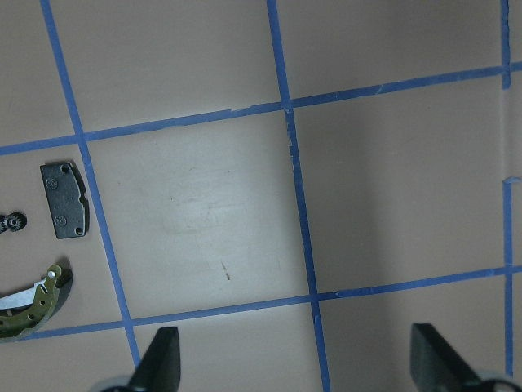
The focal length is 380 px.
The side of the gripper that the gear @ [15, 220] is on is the left.
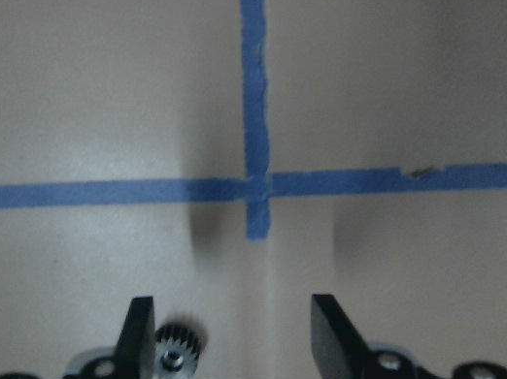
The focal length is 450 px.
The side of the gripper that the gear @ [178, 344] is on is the left.
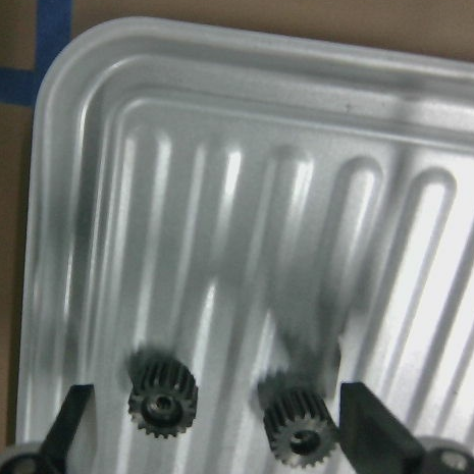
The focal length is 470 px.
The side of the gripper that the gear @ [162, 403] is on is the left.
